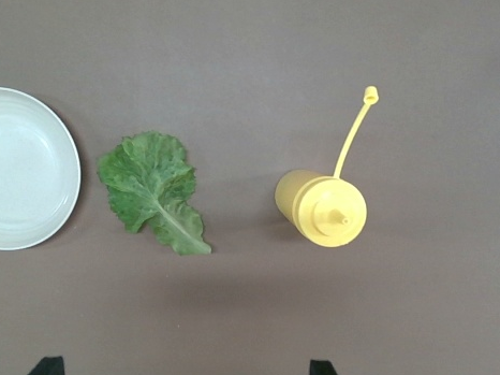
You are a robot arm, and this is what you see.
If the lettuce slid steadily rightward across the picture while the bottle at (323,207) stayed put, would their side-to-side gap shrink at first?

Yes

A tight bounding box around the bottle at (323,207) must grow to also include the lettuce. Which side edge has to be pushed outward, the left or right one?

Left

